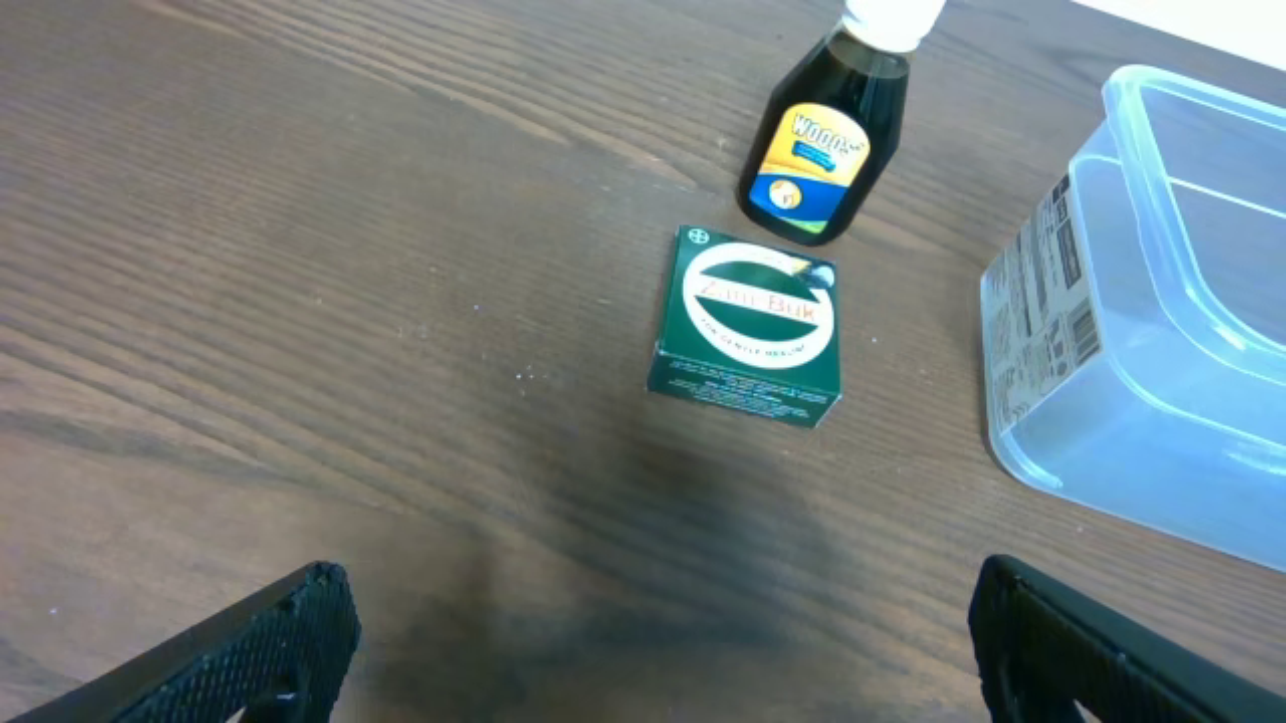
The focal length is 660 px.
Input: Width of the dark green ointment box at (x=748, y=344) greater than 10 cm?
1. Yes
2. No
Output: 2. No
